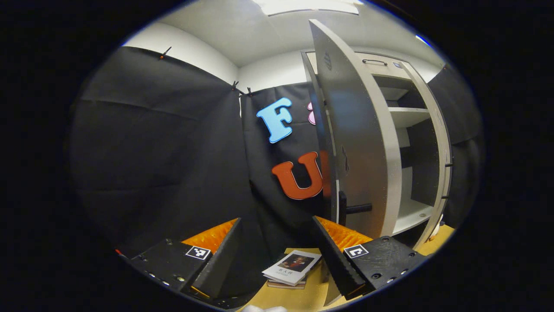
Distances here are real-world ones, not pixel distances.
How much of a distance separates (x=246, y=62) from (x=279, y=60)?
1.563ft

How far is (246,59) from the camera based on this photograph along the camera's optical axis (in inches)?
54.86

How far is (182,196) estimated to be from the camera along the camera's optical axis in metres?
0.50

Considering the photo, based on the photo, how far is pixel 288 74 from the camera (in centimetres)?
132.5

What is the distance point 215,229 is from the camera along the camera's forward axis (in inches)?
4.39

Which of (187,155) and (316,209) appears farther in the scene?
(316,209)

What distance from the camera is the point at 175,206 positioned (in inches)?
18.00

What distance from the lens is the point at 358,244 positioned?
3.02 inches

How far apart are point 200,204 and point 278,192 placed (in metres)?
0.54

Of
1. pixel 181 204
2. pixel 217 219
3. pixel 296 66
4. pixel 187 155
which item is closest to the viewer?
pixel 181 204

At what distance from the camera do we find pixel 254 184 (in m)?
0.97

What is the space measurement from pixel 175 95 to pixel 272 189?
35.17 inches

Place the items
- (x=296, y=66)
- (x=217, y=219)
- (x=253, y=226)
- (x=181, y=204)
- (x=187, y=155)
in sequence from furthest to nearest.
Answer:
(x=296, y=66), (x=253, y=226), (x=217, y=219), (x=187, y=155), (x=181, y=204)

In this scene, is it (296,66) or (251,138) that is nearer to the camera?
(251,138)

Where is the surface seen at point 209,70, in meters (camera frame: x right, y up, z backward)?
(-0.721, 1.019, -1.010)

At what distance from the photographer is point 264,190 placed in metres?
0.97

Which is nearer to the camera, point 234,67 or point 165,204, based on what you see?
point 165,204

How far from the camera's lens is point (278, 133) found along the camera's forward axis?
968 mm

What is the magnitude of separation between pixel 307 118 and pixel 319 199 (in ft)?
2.14

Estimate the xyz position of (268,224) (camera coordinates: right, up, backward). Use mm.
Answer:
(-88, -578, -970)

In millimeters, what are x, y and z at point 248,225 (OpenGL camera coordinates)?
(-214, -515, -841)

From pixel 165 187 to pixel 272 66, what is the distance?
176.0 centimetres

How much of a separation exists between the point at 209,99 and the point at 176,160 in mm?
441
